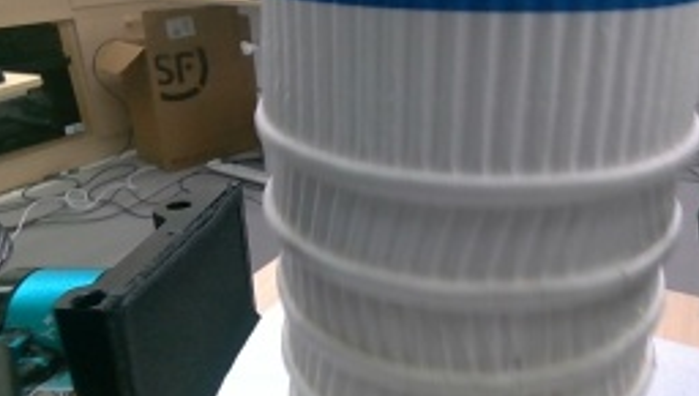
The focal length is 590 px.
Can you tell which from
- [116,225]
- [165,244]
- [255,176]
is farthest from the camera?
[255,176]

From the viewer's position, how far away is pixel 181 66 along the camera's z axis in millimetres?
2492

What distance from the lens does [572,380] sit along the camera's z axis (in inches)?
2.84

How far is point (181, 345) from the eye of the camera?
8.3cm

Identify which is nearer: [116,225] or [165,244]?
[165,244]

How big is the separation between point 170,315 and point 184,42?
2540mm

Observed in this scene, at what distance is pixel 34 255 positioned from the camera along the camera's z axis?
2.02m

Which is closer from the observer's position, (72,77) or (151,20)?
(151,20)

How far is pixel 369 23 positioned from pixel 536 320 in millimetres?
39

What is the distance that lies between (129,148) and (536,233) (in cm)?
295.4

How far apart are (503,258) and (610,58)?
0.02 meters

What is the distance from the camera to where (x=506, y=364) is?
0.07 meters

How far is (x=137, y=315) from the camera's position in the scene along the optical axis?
74 mm

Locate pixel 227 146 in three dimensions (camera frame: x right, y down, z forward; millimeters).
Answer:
(-519, -227, 2709)

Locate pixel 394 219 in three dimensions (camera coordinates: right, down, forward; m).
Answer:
(0.005, 0.002, 0.067)

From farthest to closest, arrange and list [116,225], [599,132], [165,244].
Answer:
[116,225] → [165,244] → [599,132]

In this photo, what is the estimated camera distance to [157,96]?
248.4 cm

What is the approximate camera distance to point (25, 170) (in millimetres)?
2539

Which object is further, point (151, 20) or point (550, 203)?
point (151, 20)

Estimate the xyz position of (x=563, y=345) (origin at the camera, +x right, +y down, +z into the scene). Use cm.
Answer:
(2.7, 1.8, 7.0)

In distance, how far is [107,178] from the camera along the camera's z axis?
257.5cm
